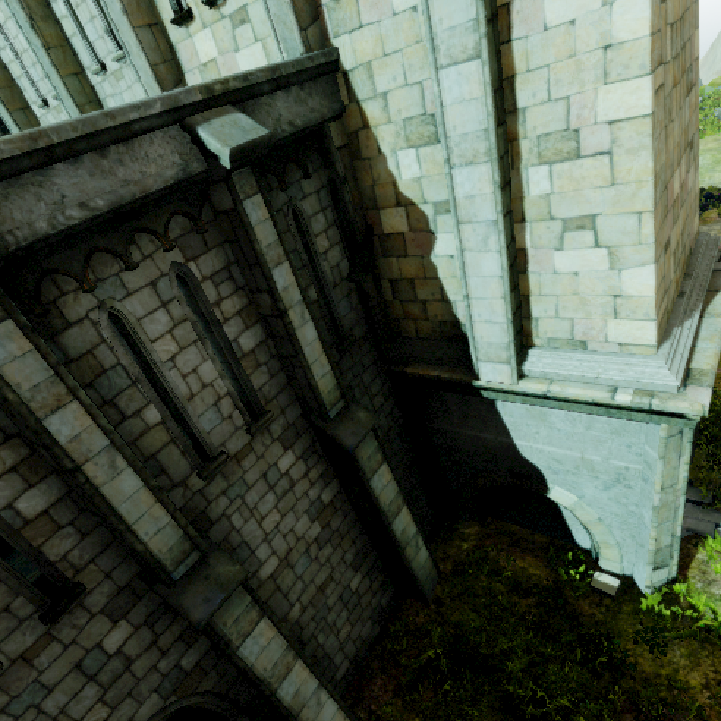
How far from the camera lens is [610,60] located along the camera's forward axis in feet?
17.8

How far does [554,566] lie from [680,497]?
299 cm

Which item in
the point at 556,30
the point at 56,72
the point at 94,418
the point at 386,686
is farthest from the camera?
the point at 56,72

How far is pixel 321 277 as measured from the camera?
8.01 meters

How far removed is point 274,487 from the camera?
24.4 feet

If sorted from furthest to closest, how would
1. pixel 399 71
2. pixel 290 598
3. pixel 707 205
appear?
1. pixel 707 205
2. pixel 290 598
3. pixel 399 71

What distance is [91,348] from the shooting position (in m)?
5.26

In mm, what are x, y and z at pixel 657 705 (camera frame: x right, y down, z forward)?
(4874, 5681, 7185)

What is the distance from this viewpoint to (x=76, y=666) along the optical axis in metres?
5.31

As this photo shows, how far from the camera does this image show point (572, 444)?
8.11m

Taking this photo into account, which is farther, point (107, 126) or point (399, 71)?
point (399, 71)

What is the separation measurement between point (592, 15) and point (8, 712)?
981 centimetres

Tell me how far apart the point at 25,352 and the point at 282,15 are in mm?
5738

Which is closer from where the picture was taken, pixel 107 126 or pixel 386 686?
pixel 107 126

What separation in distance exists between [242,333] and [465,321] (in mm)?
3834

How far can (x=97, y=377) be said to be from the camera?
17.5ft

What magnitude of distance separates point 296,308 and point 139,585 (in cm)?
422

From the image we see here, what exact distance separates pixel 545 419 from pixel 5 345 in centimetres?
760

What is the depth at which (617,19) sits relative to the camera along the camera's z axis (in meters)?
5.24

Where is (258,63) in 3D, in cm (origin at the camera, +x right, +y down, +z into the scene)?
(-169, -490, 826)

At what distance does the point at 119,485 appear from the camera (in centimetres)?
512

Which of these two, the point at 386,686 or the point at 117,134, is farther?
the point at 386,686

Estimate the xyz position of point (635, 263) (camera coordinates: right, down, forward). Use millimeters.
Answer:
(3630, -1259, 6221)
